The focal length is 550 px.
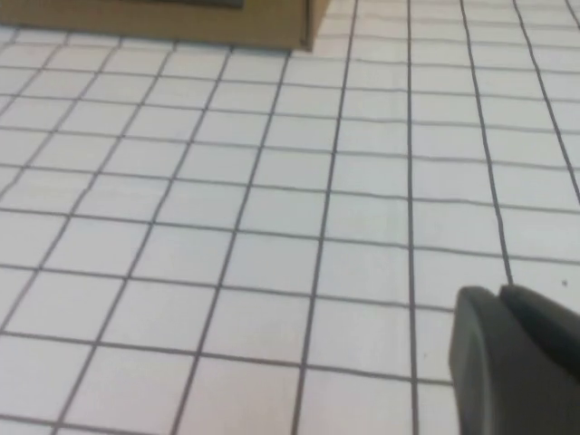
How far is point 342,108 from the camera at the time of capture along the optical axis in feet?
1.276

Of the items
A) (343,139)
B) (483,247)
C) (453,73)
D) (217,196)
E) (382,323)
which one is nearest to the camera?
(382,323)

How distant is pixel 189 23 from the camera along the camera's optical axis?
1.466 ft

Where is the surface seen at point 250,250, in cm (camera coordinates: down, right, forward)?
(1.4, -1.7, 29.2)

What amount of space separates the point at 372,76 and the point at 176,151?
0.165 metres

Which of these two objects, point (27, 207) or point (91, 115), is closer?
point (27, 207)

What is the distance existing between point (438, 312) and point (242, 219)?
117 mm

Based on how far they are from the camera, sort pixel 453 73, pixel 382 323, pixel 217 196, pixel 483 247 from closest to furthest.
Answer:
pixel 382 323 < pixel 483 247 < pixel 217 196 < pixel 453 73

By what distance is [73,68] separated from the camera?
435 millimetres

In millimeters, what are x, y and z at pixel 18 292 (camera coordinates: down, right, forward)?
(34, -131, 275)

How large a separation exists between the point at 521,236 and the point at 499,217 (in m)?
0.016

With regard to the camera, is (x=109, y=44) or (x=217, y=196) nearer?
(x=217, y=196)

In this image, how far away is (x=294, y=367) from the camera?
241 mm

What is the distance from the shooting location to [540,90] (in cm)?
40.1

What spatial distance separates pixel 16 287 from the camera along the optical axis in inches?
10.90

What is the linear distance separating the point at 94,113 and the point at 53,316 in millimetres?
177

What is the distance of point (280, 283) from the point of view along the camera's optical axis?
27.6 centimetres

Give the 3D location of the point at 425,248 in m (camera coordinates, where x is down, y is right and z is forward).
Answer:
(0.013, 0.076, 0.291)

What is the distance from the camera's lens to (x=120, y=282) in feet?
0.913

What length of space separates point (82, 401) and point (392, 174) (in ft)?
0.693

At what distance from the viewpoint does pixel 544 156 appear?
34.5 centimetres

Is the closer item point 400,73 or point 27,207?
point 27,207

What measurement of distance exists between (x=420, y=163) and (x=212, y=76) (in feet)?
0.585
